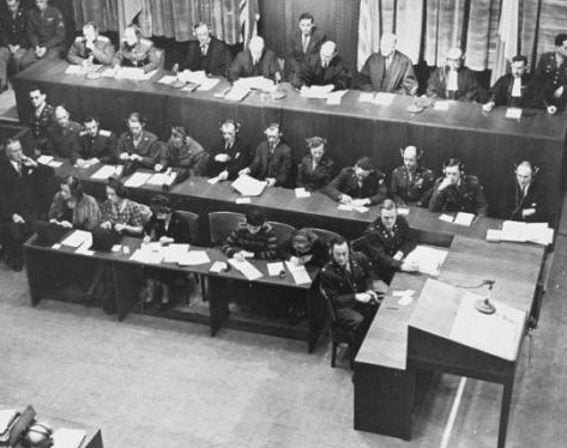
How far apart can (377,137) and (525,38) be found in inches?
93.1

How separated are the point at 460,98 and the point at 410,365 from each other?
4621 mm

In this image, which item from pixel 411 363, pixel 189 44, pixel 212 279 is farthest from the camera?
pixel 189 44

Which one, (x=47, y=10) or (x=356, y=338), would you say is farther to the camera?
(x=47, y=10)

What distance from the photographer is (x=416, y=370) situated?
26.7 ft

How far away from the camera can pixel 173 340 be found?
31.1 feet

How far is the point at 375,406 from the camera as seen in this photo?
799 cm

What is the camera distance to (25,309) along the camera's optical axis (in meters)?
10.1

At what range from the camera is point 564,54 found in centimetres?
1081

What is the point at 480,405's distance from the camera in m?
8.42

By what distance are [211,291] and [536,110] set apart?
13.6 feet

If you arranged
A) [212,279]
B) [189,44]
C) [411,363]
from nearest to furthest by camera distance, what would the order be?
[411,363] < [212,279] < [189,44]

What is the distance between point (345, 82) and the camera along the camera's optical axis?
38.4 feet

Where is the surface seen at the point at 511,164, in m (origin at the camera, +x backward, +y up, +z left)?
(-10.13, 0.63, -2.43)

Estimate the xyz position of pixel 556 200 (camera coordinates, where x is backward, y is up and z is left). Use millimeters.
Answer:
(-9966, 246, -2877)

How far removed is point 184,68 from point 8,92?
2.57m

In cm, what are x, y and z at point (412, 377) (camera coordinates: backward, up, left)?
(-774, -126, -106)

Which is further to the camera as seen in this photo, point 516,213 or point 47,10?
point 47,10

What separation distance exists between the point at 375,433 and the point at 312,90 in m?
4.67

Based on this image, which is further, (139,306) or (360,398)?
(139,306)

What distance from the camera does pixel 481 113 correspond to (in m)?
10.6

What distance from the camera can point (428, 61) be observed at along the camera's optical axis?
39.8ft

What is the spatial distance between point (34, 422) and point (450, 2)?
7.34 metres
